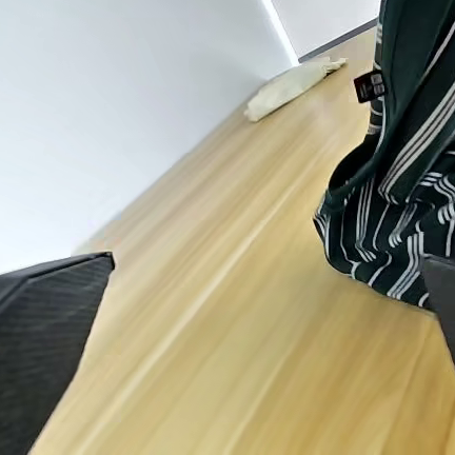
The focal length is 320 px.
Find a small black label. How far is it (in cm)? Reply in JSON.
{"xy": [374, 82], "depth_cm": 15.3}
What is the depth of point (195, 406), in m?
0.226
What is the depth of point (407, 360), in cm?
17.6
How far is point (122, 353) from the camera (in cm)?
32.1
